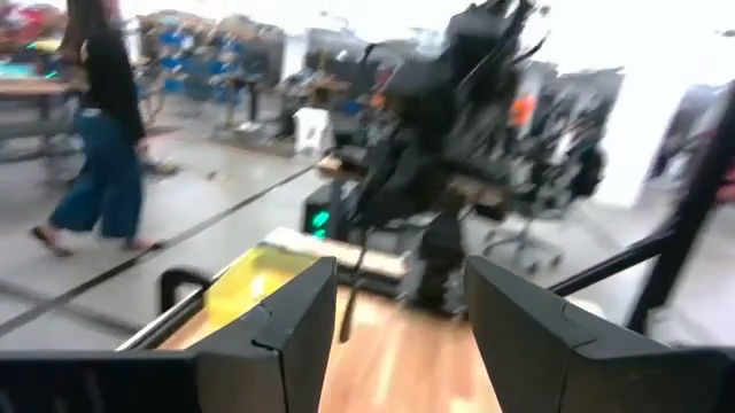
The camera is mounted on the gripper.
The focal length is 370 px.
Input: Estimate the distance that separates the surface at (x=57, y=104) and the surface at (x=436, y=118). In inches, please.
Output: That's roughly 175 inches.
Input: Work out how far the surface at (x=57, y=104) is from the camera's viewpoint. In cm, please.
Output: About 346 centimetres from the camera.
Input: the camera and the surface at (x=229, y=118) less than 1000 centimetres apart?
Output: yep
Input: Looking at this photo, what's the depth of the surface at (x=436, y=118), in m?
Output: Somewhere near 0.30 metres.
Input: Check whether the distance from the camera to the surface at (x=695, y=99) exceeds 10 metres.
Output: nope
